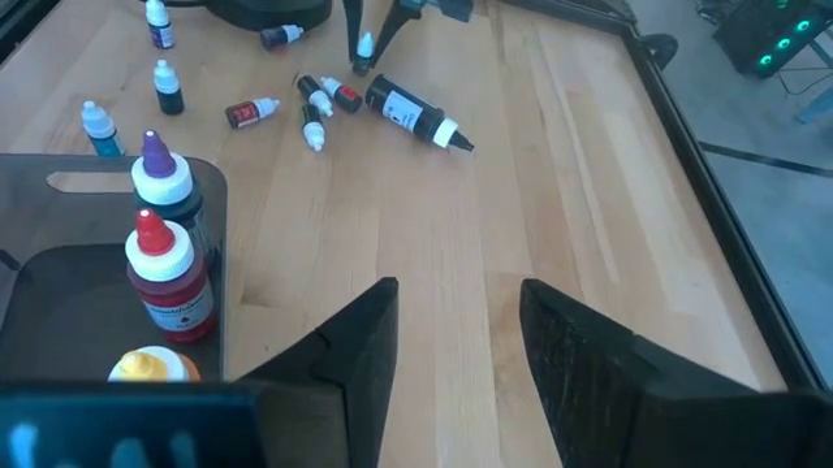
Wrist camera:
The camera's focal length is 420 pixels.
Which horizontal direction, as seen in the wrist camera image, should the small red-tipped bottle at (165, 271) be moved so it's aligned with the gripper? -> Right.
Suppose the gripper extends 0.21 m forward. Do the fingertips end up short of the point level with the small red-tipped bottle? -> No.
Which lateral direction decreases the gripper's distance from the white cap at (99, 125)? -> Left.
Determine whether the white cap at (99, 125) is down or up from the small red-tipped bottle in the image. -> Up.
